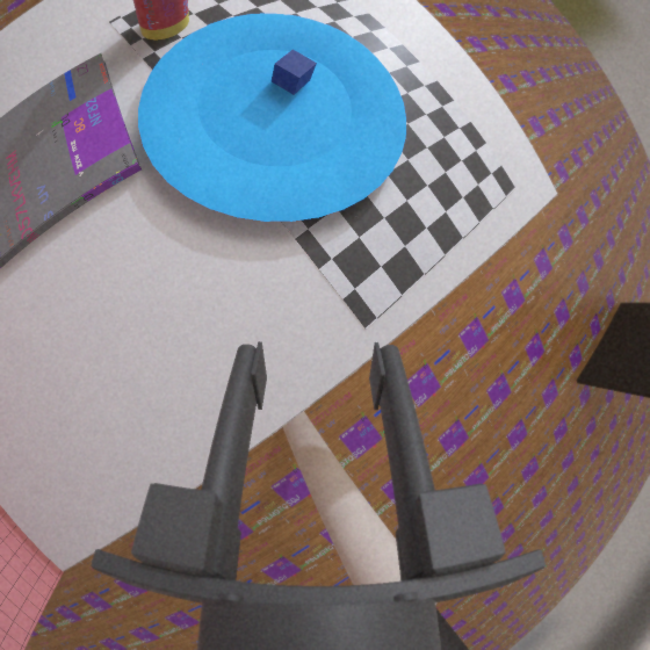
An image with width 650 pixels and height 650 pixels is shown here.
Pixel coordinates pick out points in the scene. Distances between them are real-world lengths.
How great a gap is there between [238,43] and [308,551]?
1.552 meters

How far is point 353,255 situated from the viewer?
261 millimetres

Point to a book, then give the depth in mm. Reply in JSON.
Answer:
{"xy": [59, 153], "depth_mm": 179}

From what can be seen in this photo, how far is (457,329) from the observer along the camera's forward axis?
4.191 ft

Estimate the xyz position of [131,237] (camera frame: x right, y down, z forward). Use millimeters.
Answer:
(-151, -69, 215)

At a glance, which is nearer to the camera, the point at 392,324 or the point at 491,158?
the point at 392,324

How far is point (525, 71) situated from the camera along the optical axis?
1.424 metres

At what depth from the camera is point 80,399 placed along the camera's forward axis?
207 millimetres

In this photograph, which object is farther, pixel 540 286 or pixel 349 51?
pixel 540 286

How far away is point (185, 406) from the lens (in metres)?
0.231

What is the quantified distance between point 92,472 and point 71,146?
0.279 meters

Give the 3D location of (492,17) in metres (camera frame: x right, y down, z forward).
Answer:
(1.236, -2.262, 1.366)

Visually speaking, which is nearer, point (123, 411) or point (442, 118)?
point (123, 411)

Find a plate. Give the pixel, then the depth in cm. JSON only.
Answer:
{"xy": [266, 128], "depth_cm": 23.3}

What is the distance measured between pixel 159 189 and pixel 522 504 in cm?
219.9

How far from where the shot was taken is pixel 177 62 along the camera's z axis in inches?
7.85

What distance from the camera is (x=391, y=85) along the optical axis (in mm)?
250

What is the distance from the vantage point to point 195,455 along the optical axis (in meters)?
0.234

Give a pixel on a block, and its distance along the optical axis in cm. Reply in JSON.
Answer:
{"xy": [293, 71], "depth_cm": 21.0}

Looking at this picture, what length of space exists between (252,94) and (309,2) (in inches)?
6.81
